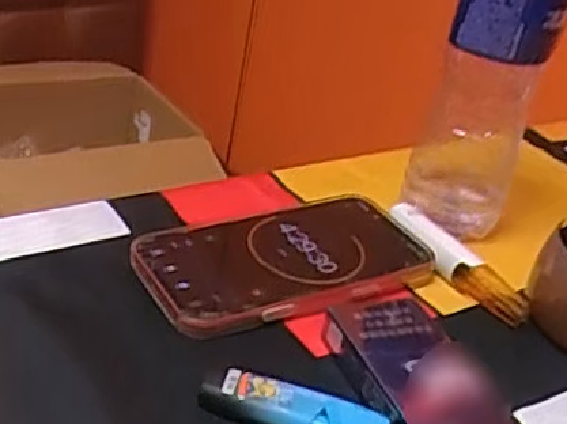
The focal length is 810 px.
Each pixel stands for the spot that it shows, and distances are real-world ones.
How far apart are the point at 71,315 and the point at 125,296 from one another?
31mm

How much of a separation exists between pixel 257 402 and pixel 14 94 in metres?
0.835

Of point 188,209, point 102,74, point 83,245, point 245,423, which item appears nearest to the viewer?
point 245,423

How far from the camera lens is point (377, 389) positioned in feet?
1.243

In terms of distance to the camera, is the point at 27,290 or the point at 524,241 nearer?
the point at 27,290

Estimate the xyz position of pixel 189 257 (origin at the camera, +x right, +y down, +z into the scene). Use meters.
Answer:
(-0.052, 0.025, 0.442)

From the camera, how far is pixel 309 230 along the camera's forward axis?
485 millimetres

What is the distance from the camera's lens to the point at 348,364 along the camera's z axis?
0.391 m

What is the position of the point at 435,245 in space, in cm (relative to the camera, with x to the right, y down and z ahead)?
(8.8, 2.0, 49.4)

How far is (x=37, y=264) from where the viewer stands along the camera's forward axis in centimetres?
43.8

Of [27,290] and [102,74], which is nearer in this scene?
[27,290]

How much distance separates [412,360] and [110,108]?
0.824m

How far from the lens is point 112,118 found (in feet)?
3.713

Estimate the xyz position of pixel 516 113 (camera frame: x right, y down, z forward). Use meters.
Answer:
(0.136, -0.058, 0.501)

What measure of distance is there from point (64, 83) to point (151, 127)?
0.137m

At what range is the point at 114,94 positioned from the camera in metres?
1.124

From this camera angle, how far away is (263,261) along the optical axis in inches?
17.86

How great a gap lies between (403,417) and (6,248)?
0.226 metres

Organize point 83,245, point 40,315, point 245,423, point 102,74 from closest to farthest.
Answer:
point 245,423
point 40,315
point 83,245
point 102,74

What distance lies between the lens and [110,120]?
1.132 meters

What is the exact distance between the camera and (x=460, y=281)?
483 millimetres

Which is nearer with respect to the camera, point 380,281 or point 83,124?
point 380,281

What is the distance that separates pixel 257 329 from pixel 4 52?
105.9 cm
